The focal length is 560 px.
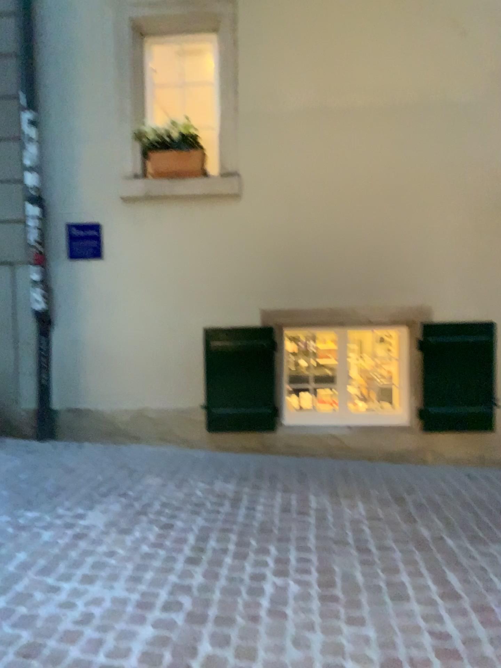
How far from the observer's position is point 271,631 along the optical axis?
214cm

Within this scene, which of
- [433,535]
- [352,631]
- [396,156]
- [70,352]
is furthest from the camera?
[70,352]

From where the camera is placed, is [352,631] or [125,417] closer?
[352,631]

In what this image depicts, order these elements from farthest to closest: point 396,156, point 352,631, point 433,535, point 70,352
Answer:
point 70,352 > point 396,156 > point 433,535 > point 352,631

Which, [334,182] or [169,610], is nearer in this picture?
[169,610]

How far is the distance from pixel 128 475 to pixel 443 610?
2.11 metres

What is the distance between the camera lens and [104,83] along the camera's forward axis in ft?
14.0

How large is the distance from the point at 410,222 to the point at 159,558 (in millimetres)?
2960

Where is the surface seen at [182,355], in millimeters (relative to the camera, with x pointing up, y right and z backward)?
(-223, -528, -4398)

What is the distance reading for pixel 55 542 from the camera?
2717mm

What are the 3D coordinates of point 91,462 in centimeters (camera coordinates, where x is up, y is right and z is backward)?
(-94, -110, -387)

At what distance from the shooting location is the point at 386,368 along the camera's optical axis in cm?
443

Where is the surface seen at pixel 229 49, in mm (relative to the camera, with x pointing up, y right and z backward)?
(2083, -149, -4184)

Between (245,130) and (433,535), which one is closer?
(433,535)

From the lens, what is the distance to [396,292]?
4.27 m

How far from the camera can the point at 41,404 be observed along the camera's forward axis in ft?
14.4

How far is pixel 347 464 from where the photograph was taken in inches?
160

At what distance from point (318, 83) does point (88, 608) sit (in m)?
3.71

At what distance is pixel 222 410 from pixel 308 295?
1.11 meters

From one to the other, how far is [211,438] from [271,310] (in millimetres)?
1095

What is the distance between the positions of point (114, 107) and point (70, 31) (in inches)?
25.1

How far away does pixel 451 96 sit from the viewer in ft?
13.4

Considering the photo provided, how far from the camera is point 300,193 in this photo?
4.25 meters
